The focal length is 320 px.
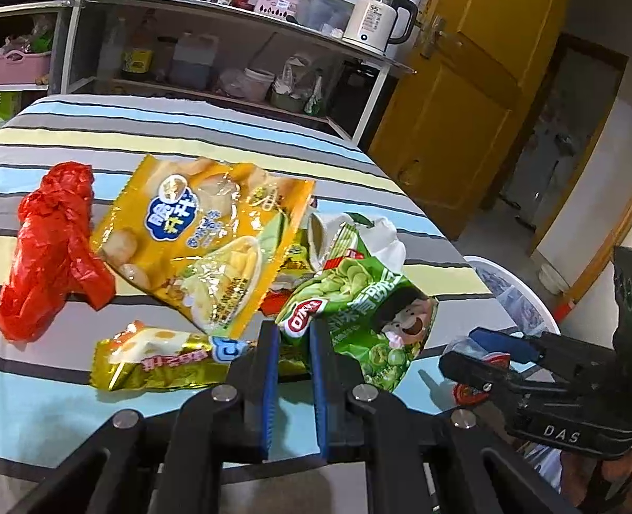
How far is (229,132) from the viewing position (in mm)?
419

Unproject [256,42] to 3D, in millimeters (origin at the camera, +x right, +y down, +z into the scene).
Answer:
(-234, -887, 1109)

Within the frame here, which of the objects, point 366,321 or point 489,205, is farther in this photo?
point 489,205

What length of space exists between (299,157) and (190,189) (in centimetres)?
26.6

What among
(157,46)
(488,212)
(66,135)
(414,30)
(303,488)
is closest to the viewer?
(303,488)

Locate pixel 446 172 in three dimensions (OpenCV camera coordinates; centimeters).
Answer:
(61.4, -38.6, 138.2)

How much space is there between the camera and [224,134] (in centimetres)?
40.4

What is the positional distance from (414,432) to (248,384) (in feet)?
0.16

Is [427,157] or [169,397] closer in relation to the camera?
[169,397]

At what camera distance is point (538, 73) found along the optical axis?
1137mm

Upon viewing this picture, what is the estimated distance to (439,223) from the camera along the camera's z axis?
5.232ft

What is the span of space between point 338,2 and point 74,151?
1083 millimetres

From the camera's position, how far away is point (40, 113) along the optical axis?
0.28 metres

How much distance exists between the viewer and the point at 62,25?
505 mm

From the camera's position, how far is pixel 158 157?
0.972 feet

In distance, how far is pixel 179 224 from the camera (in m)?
0.18

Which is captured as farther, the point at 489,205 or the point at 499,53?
the point at 489,205

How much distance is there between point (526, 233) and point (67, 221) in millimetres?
3599

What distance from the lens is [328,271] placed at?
13.4cm

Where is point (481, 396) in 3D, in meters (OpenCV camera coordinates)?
(0.116, 0.097, 0.188)

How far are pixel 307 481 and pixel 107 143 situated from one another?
1.164 ft

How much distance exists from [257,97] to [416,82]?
0.62m

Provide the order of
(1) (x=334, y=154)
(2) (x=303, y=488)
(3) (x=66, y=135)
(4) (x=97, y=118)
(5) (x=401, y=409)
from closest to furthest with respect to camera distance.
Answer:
(5) (x=401, y=409) < (2) (x=303, y=488) < (3) (x=66, y=135) < (4) (x=97, y=118) < (1) (x=334, y=154)
